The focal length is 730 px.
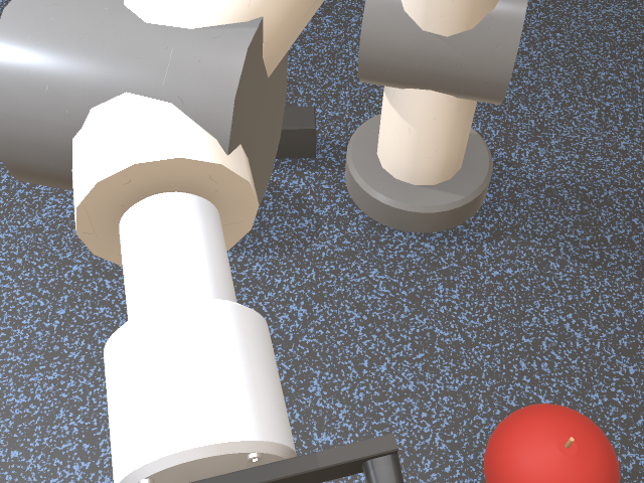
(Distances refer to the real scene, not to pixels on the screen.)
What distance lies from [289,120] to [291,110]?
1.4cm

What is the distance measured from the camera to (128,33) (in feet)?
0.98

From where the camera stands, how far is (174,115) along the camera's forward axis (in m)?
0.29

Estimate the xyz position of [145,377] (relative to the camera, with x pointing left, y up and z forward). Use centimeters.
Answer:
(5.7, -4.4, 23.5)

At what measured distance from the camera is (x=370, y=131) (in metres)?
0.66

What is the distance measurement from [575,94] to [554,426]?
0.42 m

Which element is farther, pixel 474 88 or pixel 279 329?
pixel 279 329

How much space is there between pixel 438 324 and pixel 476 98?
0.18m

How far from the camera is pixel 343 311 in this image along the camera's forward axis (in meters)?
0.58

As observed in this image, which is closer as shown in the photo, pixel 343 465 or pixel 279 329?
pixel 343 465

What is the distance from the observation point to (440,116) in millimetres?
556

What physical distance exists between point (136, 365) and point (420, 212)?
39.7cm

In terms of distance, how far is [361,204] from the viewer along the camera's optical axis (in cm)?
63.4

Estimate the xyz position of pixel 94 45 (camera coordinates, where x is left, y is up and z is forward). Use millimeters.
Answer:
(93, 80, 297)

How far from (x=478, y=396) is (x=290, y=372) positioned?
5.52 inches

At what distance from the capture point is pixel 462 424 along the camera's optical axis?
1.711ft

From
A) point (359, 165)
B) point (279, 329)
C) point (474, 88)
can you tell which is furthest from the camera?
point (359, 165)

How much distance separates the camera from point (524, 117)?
72.4cm

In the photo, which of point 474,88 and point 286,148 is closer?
point 474,88

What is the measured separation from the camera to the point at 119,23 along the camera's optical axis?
30.0 centimetres

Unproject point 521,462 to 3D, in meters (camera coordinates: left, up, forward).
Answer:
(-0.119, -0.132, 0.434)

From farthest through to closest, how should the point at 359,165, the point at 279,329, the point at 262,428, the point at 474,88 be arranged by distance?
the point at 359,165
the point at 279,329
the point at 474,88
the point at 262,428

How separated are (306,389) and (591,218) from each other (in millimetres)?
301
